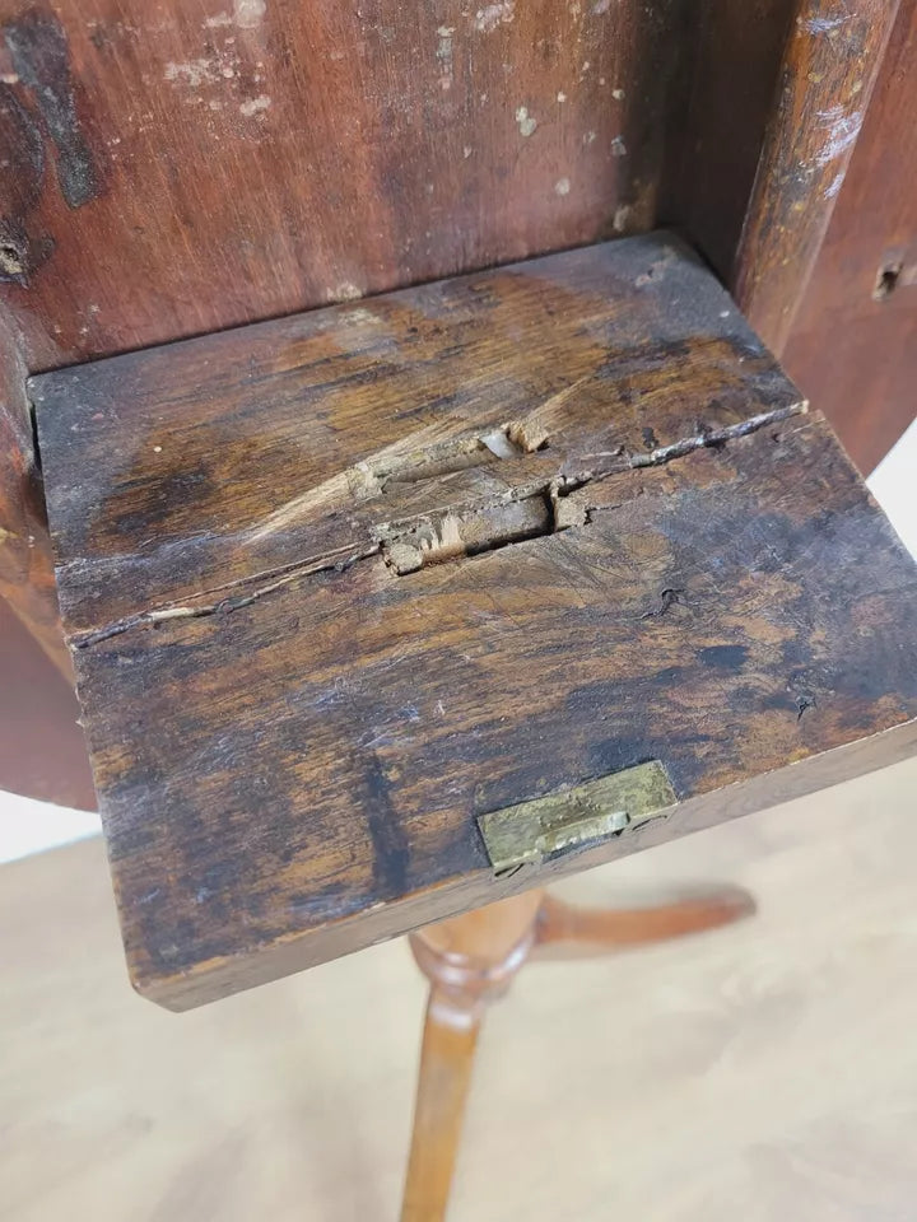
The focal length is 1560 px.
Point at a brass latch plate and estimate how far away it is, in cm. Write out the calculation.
Position in the image: (575, 816)
Edges: (488, 847), (669, 783)
Apparent size = sqrt((669 - 488)**2 + (847 - 783)**2) = 192 px
Real size ~ 4.8 cm
Depth = focal length * real size / apparent size = 1560 * 4.8 / 192 = 39.0 cm
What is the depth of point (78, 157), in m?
0.428
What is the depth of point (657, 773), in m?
0.395
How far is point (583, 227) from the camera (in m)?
0.503
